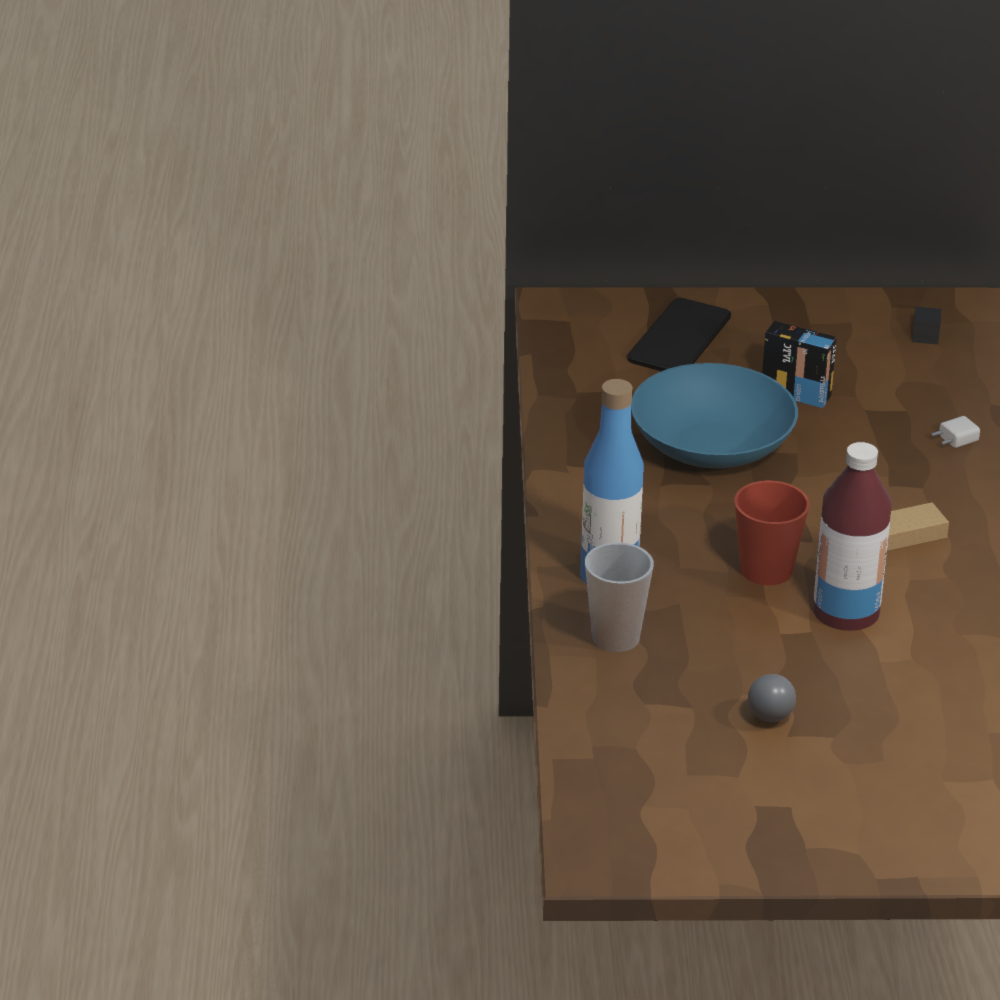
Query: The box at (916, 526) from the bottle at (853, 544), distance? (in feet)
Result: 0.6 feet
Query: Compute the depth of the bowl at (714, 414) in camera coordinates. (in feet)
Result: 10.8 feet
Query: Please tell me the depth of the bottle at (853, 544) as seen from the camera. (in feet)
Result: 9.5 feet
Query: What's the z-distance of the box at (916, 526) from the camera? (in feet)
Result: 10.1 feet
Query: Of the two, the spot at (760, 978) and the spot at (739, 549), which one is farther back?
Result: The spot at (760, 978)
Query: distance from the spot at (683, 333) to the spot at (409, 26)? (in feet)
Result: 7.9 feet
